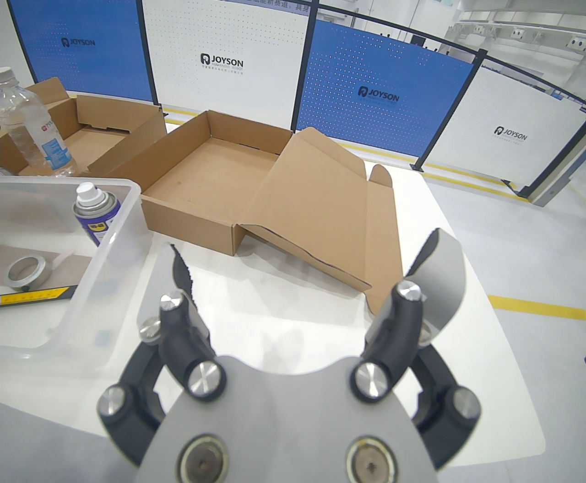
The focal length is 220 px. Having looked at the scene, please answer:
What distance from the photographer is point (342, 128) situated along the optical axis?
2206 millimetres

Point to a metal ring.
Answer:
(27, 271)

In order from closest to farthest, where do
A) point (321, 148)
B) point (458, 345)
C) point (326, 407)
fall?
point (326, 407) < point (458, 345) < point (321, 148)

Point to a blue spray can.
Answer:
[95,213]

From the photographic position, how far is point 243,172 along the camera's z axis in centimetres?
46.3

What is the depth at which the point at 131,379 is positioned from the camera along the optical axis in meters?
0.070

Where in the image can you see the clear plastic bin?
(115, 257)

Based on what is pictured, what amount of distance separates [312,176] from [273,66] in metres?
2.018

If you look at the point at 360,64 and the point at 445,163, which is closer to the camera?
the point at 360,64

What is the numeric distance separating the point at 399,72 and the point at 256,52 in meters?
1.237

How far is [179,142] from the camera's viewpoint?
43.8 centimetres

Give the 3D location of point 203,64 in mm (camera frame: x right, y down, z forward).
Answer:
(-812, -1528, 1928)

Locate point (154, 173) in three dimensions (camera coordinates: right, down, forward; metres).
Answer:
(-0.251, -0.107, 0.393)

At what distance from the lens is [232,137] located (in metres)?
0.526

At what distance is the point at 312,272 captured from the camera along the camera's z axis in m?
0.329

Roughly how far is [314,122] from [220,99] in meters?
0.959

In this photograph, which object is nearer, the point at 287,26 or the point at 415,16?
the point at 287,26

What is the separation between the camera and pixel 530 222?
1.966 meters

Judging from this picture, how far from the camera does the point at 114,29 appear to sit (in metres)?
1.753

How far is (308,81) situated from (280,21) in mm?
490
